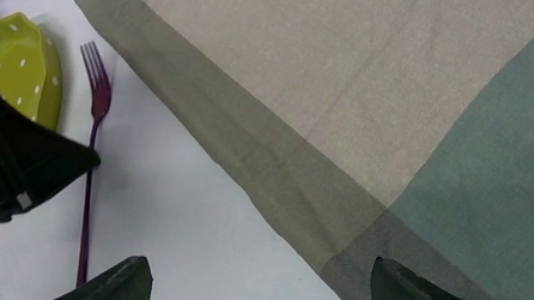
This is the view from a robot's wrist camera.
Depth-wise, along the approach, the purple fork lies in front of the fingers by 25.7 cm.
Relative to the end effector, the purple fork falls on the left.
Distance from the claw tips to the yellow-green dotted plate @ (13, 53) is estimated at 43.5 cm.
